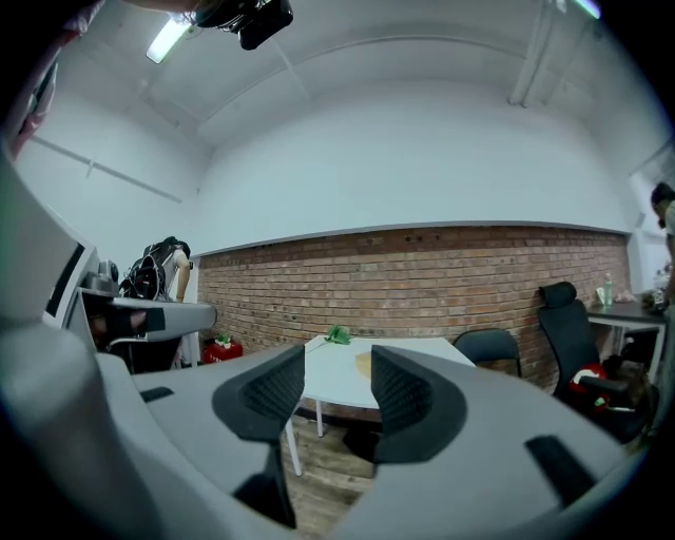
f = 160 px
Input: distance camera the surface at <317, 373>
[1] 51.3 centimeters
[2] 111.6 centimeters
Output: 1
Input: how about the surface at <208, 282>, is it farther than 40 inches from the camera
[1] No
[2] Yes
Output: 2
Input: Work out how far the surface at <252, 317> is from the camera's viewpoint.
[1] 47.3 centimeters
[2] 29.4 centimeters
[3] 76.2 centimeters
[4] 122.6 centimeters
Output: 4
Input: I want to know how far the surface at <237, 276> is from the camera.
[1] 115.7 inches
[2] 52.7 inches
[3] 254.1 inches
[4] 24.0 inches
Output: 2
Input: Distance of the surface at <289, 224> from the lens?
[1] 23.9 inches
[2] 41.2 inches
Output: 2
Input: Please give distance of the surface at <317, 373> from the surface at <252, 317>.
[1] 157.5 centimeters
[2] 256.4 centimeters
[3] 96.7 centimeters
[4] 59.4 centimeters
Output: 3
